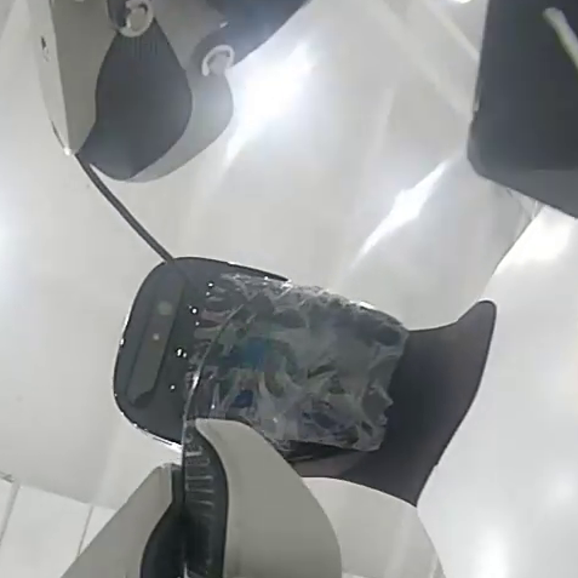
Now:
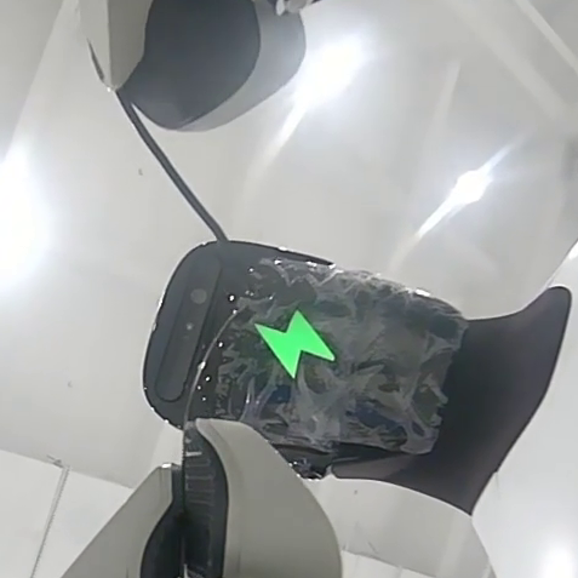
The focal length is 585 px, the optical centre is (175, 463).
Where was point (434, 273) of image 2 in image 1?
[378, 288]
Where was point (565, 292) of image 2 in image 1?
[491, 305]
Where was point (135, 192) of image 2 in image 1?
[82, 207]
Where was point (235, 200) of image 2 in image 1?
[182, 224]
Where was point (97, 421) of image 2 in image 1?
[48, 434]
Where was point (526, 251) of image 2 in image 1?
[460, 266]
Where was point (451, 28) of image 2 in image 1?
[382, 57]
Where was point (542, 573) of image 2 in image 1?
[479, 551]
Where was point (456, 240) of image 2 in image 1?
[390, 258]
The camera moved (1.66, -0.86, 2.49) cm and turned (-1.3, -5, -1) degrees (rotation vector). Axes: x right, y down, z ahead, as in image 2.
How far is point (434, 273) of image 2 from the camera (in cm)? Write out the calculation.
In image 1: (378, 288)
Lens distortion: small
Corrected for the turn = (378, 288) rotated by (1.3, 5, 1) degrees = (442, 271)
Shift in x = 442 - 434 = 8 px, too small to triangulate
Estimated depth ≈ 483.2 cm
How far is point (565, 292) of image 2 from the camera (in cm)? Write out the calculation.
In image 1: (491, 305)
Lens distortion: small
Corrected for the turn = (491, 305) rotated by (1.3, 5, 1) degrees = (566, 288)
Shift in y = 288 - 292 = -4 px, too small to triangulate
Estimated depth ≈ 29.8 cm
